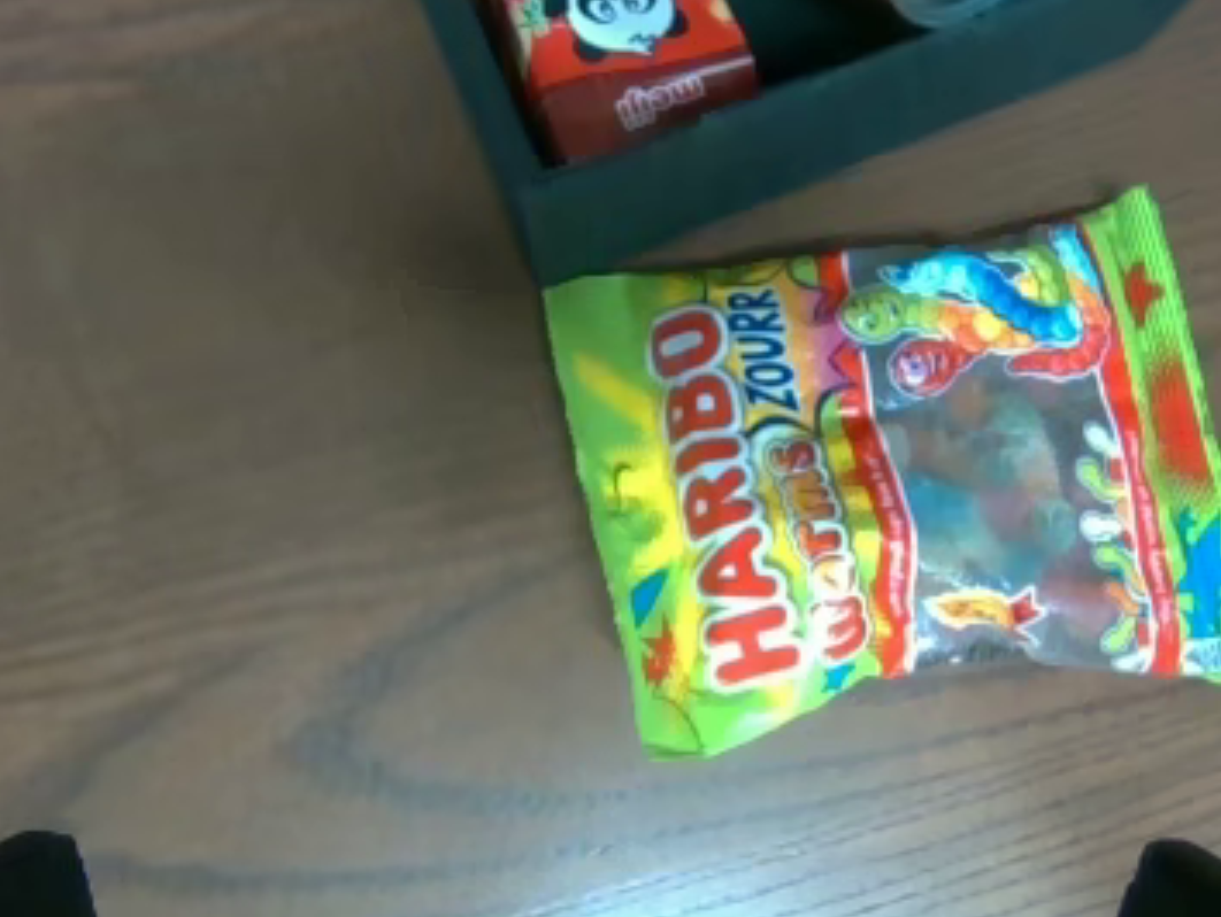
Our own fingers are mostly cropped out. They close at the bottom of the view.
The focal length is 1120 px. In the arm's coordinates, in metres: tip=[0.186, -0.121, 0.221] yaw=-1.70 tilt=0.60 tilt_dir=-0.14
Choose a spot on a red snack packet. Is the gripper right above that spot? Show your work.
Red snack packet: pixel (629, 53)
Spot straight below the gripper: (588, 730)
Offset right in the picture ≈ 0.009 m
Offset up in the picture ≈ 0.177 m
Picture right, in the arm's axes = (cos(yaw), sin(yaw)) = (cos(-1.70), sin(-1.70)) = (-0.129, -0.992)
Picture up, in the arm's axes = (-sin(yaw), cos(yaw)) = (0.992, -0.129)
Move = offset right × picture right + offset up × picture up = 0.009 × (-0.129, -0.992) + 0.177 × (0.992, -0.129) = (0.174, -0.032) m
Target = tip + move = (0.186, -0.121) + (0.174, -0.032) = (0.360, -0.153) m
Length of the move = √(0.174² + (-0.032)²) = 0.177 m
Lined up (within 0.02 m)? 0.177 ≥ 0.02, so no
